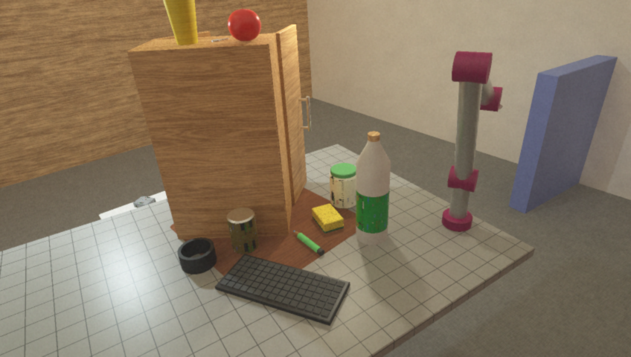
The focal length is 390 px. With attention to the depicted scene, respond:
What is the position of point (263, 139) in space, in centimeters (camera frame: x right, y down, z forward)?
(-13.1, -9.9, 99.1)

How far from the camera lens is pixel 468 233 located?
3.603 ft

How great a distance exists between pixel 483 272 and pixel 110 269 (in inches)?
37.83

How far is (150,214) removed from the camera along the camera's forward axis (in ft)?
4.170

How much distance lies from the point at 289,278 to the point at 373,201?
28.8 cm

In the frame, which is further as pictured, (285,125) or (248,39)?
(285,125)

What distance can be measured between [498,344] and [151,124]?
5.611 feet

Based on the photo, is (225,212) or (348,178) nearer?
(225,212)

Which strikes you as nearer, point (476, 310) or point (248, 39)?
point (248, 39)

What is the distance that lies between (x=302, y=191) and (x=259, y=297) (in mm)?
506

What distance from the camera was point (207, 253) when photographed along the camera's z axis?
1003 mm

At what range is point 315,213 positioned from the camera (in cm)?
117.3

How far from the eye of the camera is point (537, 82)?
2.302 meters

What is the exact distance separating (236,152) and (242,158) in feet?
0.072

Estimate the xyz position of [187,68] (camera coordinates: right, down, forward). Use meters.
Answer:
(-0.297, -0.254, 0.907)

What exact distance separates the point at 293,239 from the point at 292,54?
0.535 m

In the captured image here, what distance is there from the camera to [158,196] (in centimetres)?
214.9

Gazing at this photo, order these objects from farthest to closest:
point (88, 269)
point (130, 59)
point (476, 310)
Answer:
point (476, 310) → point (88, 269) → point (130, 59)

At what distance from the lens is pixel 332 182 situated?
1211 mm

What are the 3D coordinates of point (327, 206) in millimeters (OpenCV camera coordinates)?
(38, 85, 1197)

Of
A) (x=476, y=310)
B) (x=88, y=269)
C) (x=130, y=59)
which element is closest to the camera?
(x=130, y=59)

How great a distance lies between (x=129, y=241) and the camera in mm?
1149

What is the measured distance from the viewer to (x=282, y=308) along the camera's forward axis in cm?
88.0
